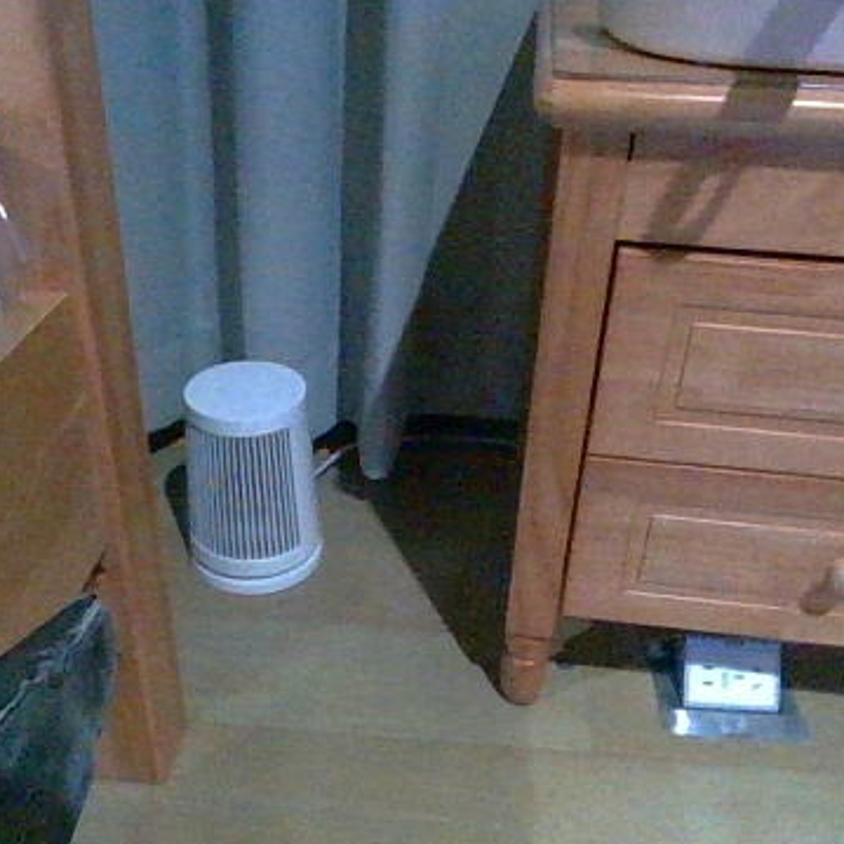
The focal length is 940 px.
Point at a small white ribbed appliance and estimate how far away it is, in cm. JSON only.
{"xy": [250, 476], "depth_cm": 83.2}
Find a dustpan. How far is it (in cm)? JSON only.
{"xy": [802, 3], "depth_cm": 48.1}
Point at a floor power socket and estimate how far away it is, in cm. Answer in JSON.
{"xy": [729, 687], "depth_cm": 73.0}
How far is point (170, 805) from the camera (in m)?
0.68
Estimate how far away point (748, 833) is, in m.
0.66
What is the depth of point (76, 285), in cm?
46.6
